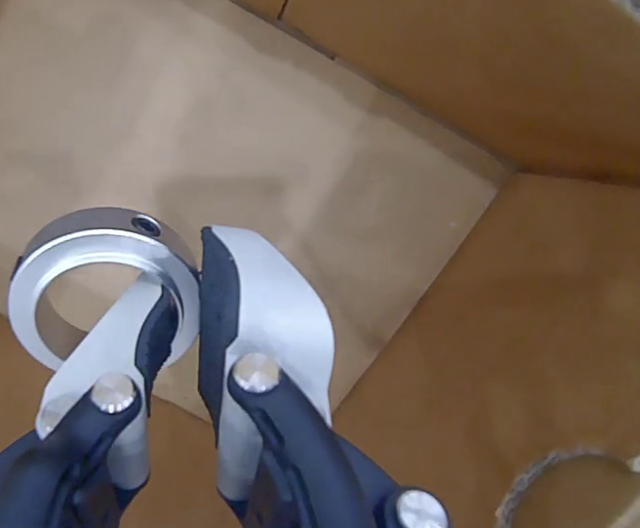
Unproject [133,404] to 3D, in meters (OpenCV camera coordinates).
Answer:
(-0.033, 0.025, 0.076)

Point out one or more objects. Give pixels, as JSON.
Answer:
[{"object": "silver metal ring", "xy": [83, 227]}]

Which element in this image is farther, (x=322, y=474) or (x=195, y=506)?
(x=195, y=506)

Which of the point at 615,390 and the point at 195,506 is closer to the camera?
the point at 615,390

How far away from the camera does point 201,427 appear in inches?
10.85

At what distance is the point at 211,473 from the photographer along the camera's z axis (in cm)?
24.6

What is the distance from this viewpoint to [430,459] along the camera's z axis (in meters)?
0.21

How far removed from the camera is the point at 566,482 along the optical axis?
162 millimetres

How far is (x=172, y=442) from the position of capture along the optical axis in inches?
9.78

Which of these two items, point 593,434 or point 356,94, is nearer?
point 593,434

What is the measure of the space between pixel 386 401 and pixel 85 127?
21.9cm

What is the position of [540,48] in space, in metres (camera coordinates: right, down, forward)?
(0.059, -0.059, 0.143)

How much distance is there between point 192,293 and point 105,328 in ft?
0.07

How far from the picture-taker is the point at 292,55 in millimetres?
242

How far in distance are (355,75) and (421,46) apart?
74 mm

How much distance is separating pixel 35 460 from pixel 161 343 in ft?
0.14

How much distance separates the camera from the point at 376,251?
277 millimetres

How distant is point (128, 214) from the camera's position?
0.364 ft
